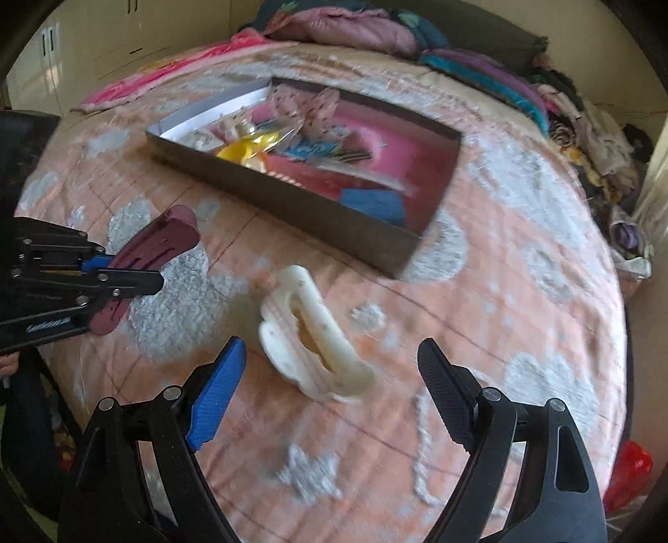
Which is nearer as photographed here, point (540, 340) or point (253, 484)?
point (253, 484)

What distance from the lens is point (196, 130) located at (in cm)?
25.6

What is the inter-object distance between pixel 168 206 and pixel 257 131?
0.113m

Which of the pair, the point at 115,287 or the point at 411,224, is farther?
the point at 411,224

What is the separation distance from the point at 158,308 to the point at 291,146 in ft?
0.619

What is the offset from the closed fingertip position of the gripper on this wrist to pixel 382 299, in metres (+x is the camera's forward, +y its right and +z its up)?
(0.027, 0.030, 0.021)

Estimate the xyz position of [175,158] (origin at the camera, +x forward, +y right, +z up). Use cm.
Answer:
(19.1, -14.9, 11.0)

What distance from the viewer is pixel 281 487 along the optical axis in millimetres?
96

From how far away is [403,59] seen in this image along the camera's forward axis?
0.823m

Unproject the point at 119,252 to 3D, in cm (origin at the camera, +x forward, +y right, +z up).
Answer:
(12.8, -14.3, 1.4)

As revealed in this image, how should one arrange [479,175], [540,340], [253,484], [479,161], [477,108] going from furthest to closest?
[477,108] → [479,161] → [479,175] → [540,340] → [253,484]

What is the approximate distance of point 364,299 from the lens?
156 mm

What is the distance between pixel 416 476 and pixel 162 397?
13.0 cm

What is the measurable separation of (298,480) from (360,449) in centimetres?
3.7

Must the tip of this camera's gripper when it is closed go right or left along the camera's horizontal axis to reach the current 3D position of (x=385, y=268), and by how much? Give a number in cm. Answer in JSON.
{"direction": "right", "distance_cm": 3.3}

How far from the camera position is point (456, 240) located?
0.189m

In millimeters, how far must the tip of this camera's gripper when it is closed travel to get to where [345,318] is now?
23

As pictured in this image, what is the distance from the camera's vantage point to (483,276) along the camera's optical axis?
17.2cm

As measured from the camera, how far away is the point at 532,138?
421mm

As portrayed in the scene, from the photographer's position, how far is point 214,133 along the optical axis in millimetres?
252

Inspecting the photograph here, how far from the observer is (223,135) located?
230mm

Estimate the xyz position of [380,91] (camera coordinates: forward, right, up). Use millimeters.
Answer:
(410, 97, 364)

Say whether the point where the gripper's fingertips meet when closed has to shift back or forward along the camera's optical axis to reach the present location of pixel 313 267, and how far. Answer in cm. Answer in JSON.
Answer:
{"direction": "forward", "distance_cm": 3.6}

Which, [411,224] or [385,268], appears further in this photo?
[411,224]

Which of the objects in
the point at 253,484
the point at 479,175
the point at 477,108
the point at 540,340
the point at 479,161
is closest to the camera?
the point at 253,484

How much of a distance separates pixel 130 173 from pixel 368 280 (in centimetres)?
27.5

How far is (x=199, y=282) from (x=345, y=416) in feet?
0.400
